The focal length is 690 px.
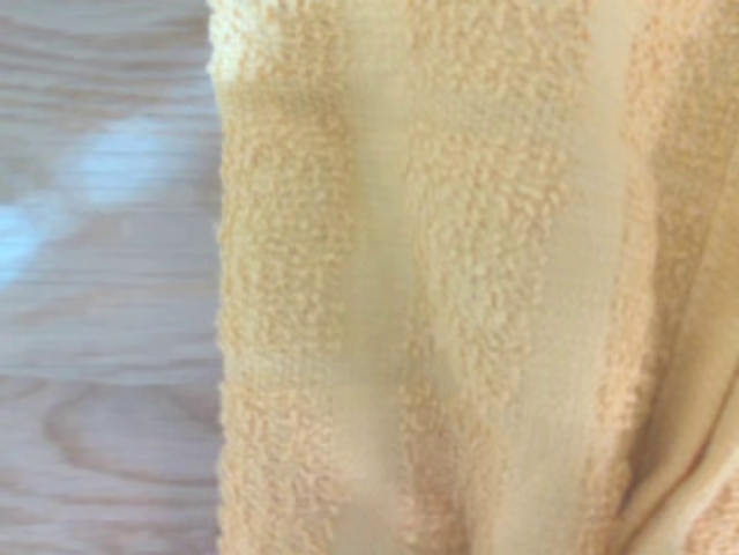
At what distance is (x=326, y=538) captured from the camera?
0.146 metres

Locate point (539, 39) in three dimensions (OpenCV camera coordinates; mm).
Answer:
(32, -48, 139)

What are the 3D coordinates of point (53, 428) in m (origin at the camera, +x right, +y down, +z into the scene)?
(-0.072, 0.033, 0.155)

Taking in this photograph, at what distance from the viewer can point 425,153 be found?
0.466ft

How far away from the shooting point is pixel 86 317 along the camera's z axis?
15.4 cm

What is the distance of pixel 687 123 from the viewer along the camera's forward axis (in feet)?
0.482

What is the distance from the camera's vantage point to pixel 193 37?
15.4 centimetres

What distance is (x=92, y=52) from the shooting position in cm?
15.3

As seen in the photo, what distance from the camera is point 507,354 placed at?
139 mm

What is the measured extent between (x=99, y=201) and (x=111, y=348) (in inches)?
1.28

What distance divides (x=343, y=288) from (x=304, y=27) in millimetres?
55

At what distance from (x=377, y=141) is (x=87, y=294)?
0.237ft

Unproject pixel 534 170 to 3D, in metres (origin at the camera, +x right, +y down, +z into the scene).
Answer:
(0.031, -0.022, 0.138)

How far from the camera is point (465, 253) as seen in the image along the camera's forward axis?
0.139 metres

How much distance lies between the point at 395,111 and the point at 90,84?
6.8 cm

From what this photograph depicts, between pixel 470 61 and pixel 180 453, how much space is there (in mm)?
105

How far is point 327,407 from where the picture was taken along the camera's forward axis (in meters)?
0.144
